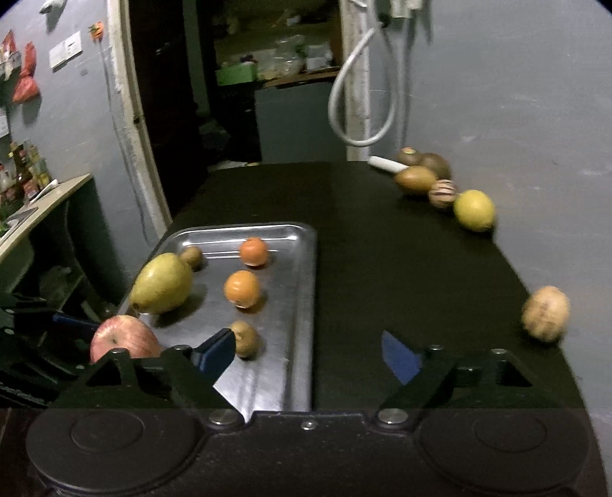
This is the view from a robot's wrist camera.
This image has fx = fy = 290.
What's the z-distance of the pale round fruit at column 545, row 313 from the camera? 187 mm
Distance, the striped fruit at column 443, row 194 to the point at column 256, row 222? 276 mm
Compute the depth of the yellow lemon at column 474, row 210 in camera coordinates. 335 mm
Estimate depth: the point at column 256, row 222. 414 mm
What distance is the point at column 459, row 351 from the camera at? 217 mm
